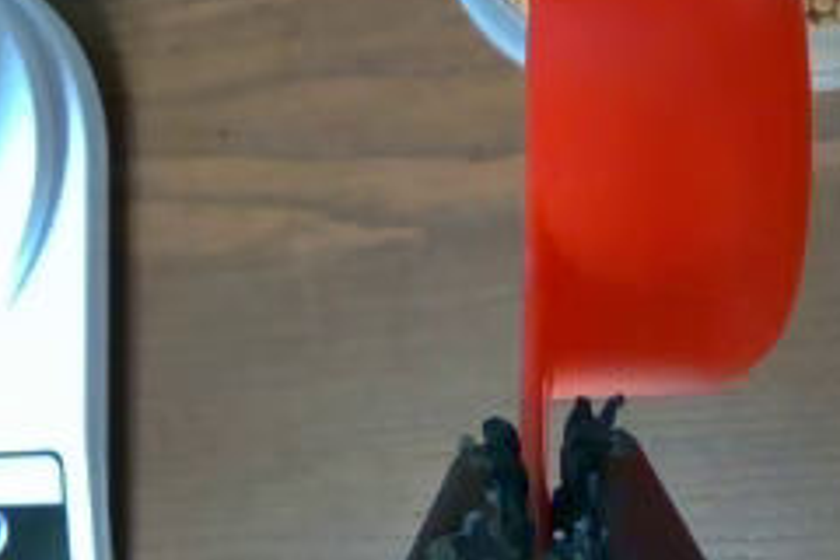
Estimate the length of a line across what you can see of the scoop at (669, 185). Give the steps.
Real size ≈ 2.4 cm
Edge pixels: (531, 182), (807, 188)
Size in pixels = √((807 − 531)² + (188 − 182)²) = 276 px
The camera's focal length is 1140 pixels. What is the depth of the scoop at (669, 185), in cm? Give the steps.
Depth = focal length × real size / size in pixels = 1140 × 2.4 / 276 = 9.9 cm
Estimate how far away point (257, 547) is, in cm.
33.0
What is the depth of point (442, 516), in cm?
8.4
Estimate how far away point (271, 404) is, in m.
0.337
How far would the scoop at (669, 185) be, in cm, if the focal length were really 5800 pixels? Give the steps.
Depth = focal length × real size / size in pixels = 5800 × 2.4 / 276 = 50.4 cm
